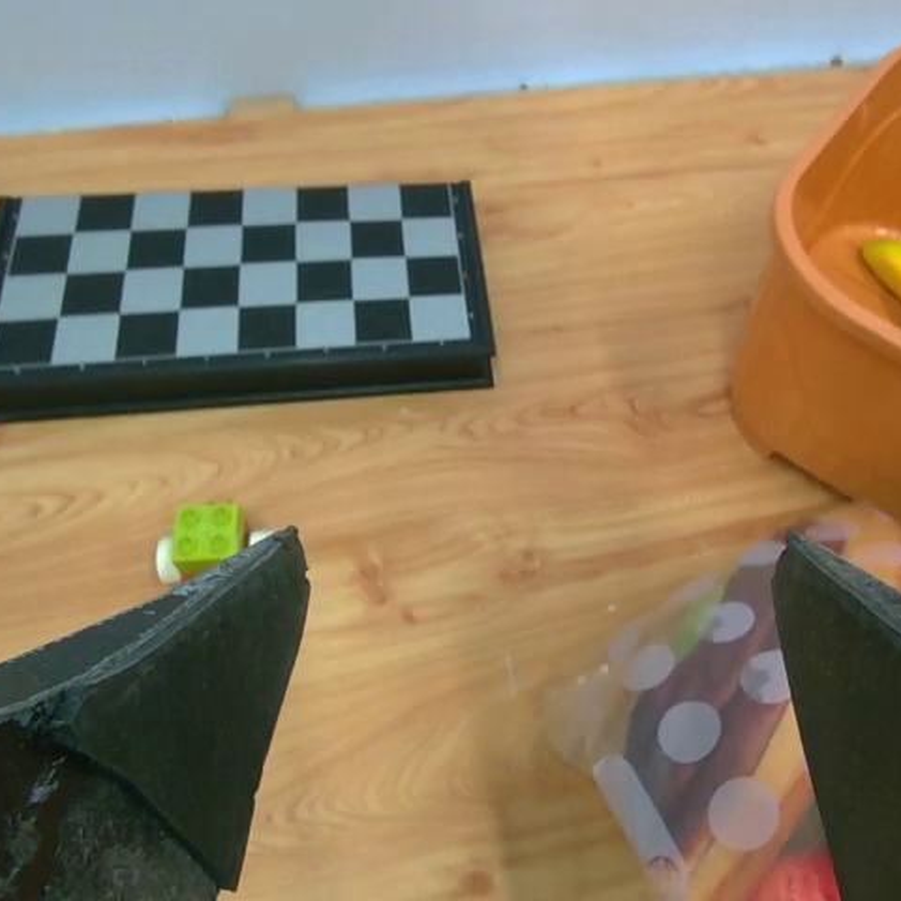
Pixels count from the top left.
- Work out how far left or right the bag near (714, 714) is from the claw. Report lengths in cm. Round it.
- 6cm right or so.
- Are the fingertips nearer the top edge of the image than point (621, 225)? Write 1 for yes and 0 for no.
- 0.
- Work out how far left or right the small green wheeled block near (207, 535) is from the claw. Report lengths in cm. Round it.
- 18cm left or so.
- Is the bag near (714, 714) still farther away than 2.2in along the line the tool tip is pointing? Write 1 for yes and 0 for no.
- 0
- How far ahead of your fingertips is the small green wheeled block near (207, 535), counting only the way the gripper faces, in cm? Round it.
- 15cm in the pointing direction.
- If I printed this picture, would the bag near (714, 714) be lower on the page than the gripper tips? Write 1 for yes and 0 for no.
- 1.
